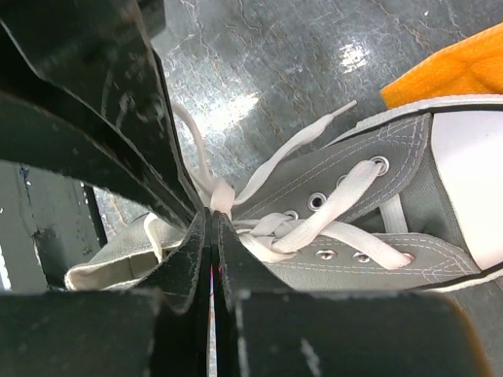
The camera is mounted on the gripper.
| the shoe seen at x=413, y=201 forward separation from the fingertips along the approach axis | 1.5 centimeters |
| the shoe seen at x=413, y=201 lateral offset from the gripper axis | 8.7 centimeters right |
